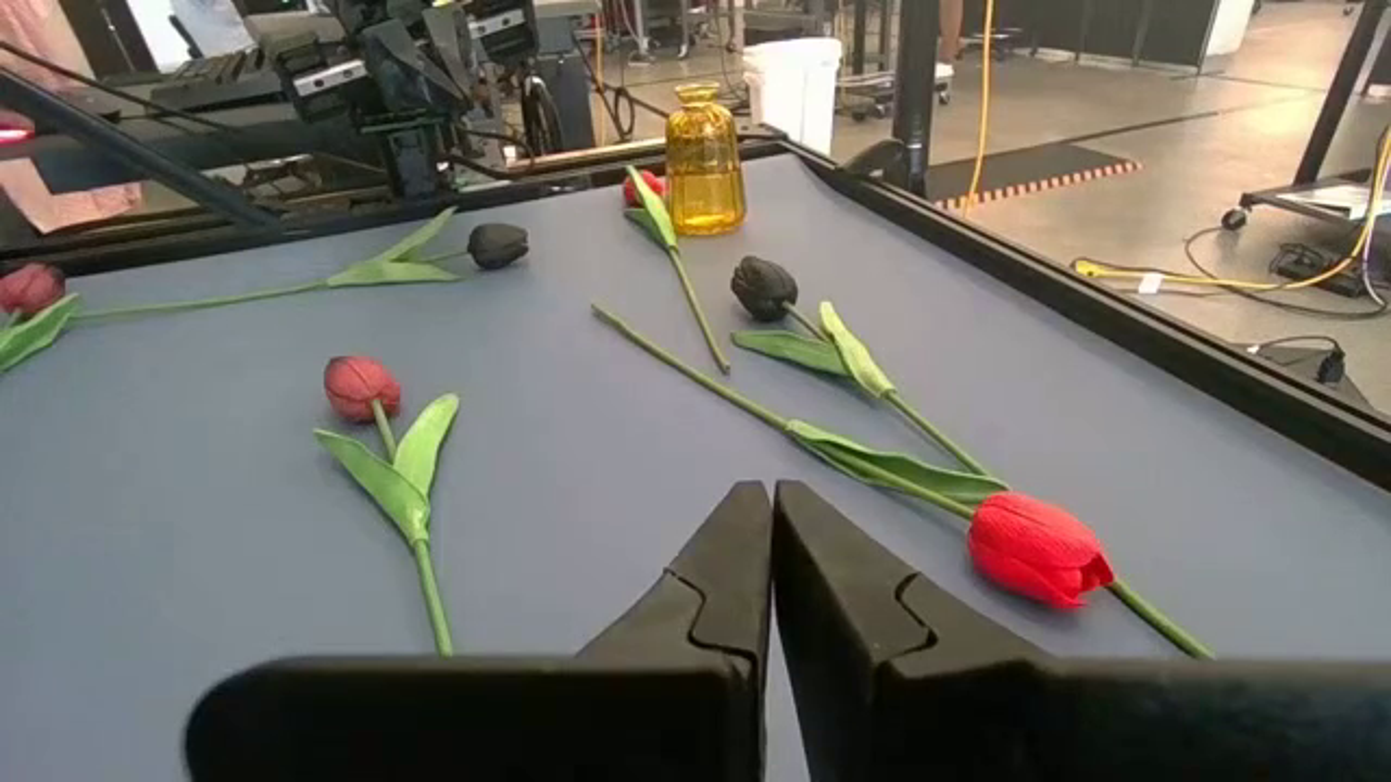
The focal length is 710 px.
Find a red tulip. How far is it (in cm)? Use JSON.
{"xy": [1035, 550], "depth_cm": 24.4}
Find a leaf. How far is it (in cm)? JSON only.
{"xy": [403, 502], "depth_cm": 30.4}
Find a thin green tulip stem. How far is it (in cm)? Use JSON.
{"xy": [1137, 604], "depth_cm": 24.3}
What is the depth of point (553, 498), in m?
0.313
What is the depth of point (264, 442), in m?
0.362
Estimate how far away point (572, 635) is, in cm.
25.0
